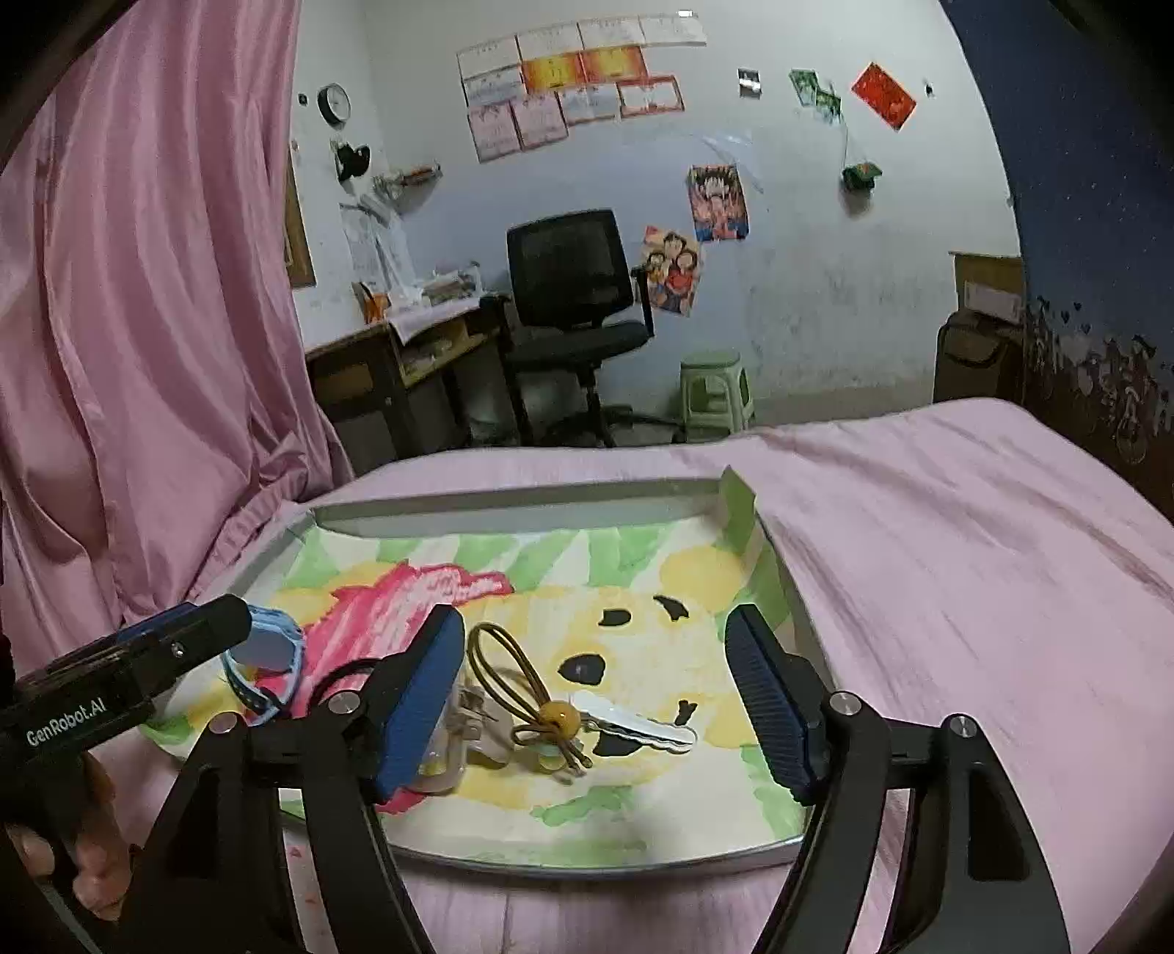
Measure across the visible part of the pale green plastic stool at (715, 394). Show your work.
Real span ≈ 29.4 cm
Endpoints: (679, 400), (750, 389)
Apparent span = √((750 - 679)² + (400 - 389)²) = 72 px
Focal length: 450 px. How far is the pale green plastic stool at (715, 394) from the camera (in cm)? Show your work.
Distance from the camera = focal length · real span / apparent span = 450 · 29.4 / 72 = 183.8 cm
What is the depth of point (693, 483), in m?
0.306
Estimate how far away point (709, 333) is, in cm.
187.1
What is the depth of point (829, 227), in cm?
158.5
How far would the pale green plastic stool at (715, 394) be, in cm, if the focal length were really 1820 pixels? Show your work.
Distance from the camera = focal length · real span / apparent span = 1820 · 29.4 / 72 = 743.2 cm
